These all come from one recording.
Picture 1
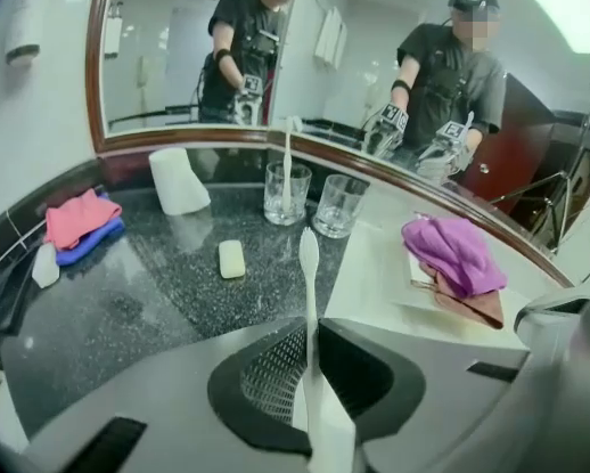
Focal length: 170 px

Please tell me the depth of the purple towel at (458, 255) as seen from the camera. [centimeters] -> 18.0
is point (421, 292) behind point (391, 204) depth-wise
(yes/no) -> no
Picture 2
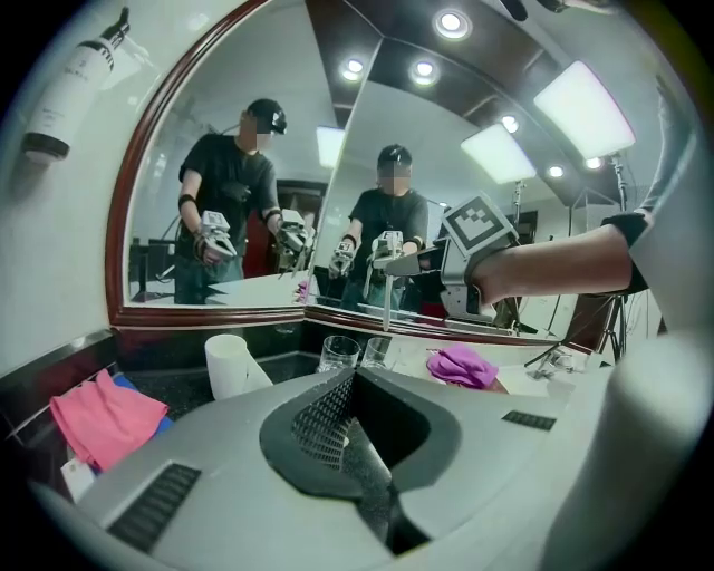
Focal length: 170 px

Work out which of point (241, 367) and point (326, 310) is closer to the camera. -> point (241, 367)
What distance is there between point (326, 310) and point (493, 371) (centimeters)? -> 42.4
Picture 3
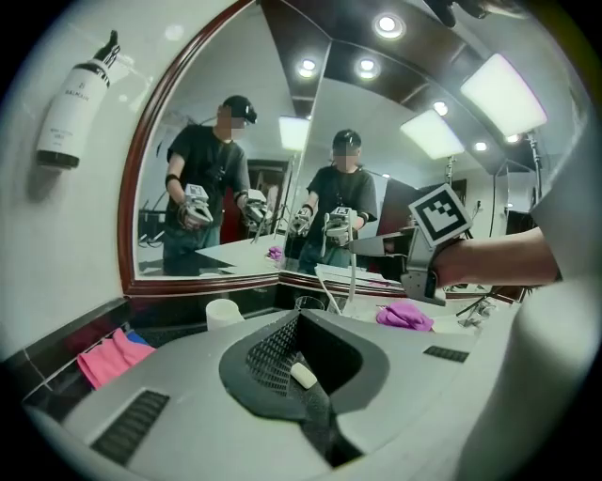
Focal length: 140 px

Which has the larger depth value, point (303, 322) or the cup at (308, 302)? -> cup at (308, 302)
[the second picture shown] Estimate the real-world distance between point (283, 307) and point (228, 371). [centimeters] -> 17.9
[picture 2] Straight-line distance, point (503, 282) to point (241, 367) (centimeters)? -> 38.1
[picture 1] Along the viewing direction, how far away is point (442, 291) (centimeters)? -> 17.0
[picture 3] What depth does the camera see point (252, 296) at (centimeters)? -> 37.2
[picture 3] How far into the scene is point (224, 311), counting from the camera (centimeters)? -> 23.9
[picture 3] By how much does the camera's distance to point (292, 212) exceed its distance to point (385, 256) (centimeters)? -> 19.1
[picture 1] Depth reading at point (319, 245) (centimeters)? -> 28.8
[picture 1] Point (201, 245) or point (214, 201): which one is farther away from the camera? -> point (214, 201)
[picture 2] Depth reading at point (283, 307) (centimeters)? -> 35.4
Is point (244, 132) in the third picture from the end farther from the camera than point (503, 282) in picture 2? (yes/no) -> yes
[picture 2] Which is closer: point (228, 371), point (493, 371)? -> point (228, 371)
